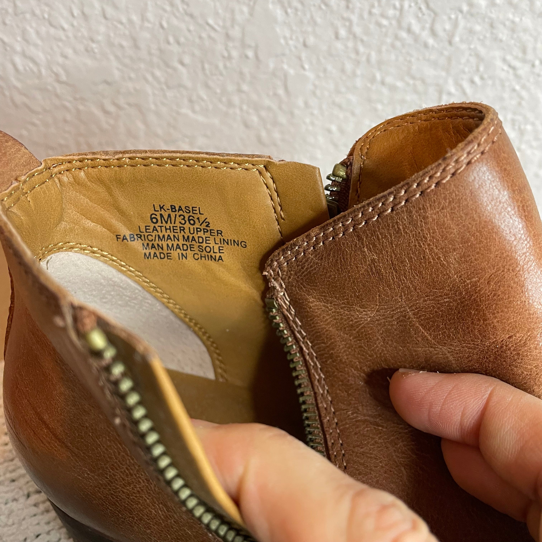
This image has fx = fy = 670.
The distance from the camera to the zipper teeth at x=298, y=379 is 17.9 cm.
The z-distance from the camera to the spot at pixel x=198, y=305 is 20.2 cm.
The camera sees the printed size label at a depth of 18.6 cm.
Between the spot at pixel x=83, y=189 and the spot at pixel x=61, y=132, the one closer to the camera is the spot at pixel x=83, y=189.
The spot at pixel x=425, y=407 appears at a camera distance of 16.5 cm.
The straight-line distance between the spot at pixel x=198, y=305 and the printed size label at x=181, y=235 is 2.6 cm.
